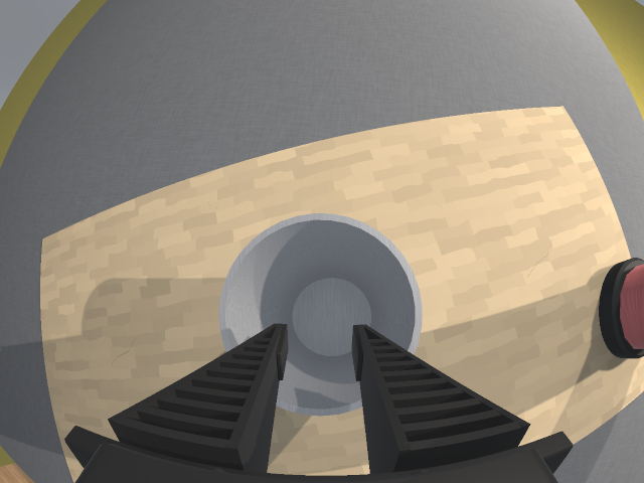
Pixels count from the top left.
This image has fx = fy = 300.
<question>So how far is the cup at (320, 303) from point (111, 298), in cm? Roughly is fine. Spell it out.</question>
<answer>Nineteen centimetres</answer>
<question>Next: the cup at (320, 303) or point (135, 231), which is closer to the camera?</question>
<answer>The cup at (320, 303)</answer>
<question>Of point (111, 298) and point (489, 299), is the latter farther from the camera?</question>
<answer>No</answer>
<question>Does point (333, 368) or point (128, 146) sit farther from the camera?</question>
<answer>Point (128, 146)</answer>
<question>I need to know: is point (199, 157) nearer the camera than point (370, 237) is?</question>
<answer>No</answer>
